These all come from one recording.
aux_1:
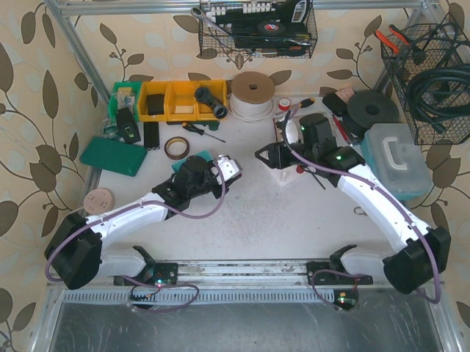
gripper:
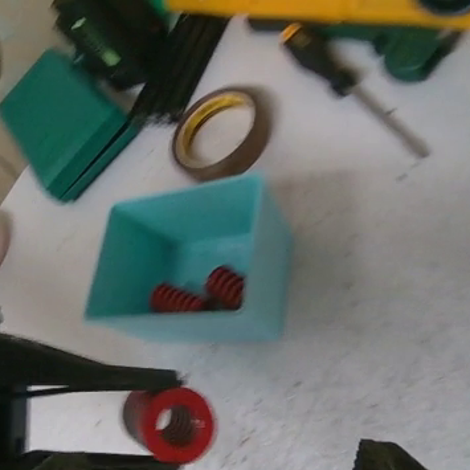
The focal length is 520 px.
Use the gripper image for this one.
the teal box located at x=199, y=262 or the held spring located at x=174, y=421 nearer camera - the held spring
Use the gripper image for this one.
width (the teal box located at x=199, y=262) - 14.9 centimeters
